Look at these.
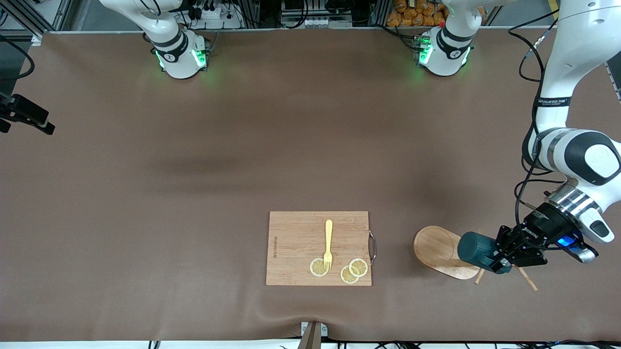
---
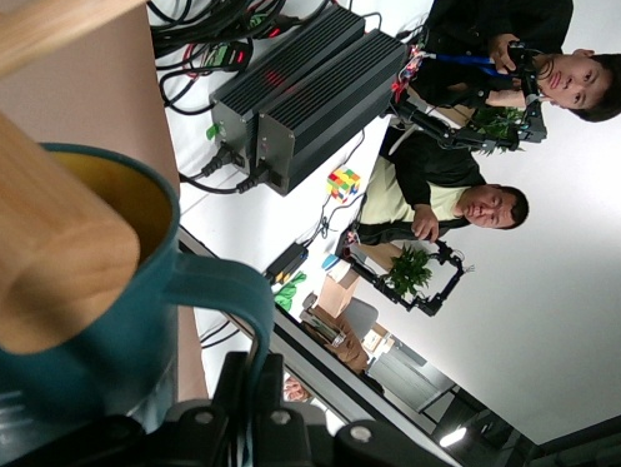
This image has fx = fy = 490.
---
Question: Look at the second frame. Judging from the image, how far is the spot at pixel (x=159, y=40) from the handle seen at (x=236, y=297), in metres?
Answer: 0.399 m

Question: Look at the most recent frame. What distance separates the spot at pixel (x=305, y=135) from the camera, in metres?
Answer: 0.568 m

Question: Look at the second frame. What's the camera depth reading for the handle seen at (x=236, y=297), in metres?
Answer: 0.119 m

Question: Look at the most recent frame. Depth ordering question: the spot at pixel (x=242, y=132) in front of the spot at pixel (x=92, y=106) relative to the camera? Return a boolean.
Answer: false

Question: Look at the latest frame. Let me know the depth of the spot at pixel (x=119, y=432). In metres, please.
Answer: 0.109 m

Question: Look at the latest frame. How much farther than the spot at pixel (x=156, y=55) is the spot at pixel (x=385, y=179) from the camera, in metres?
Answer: 1.569 m

